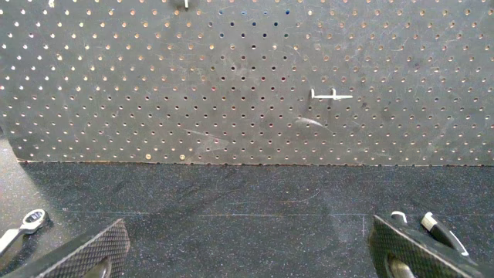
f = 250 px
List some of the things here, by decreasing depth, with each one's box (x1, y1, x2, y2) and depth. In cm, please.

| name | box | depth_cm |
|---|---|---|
| silver wrench | [0, 209, 49, 256] | 28.6 |
| black and white tool | [421, 212, 469, 257] | 26.4 |

